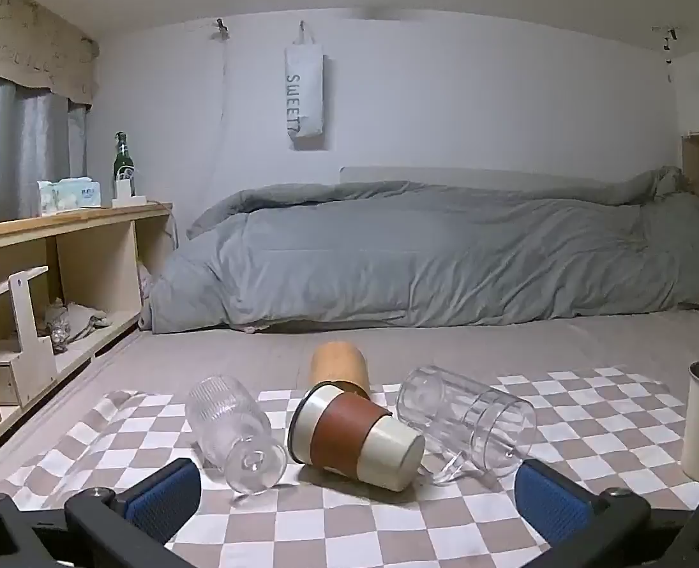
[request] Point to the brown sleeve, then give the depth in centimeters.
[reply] (x=356, y=438), 38 centimeters
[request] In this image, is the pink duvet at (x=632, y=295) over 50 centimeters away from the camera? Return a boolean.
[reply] I can't see the pink duvet here.
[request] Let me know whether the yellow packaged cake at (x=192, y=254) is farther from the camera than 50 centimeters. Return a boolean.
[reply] I can't answer that: there isn't a yellow packaged cake in the photo.
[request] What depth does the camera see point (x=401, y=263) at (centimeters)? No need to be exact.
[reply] around 121 centimeters
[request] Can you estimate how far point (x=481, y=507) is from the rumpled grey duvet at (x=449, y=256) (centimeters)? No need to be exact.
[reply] around 93 centimeters
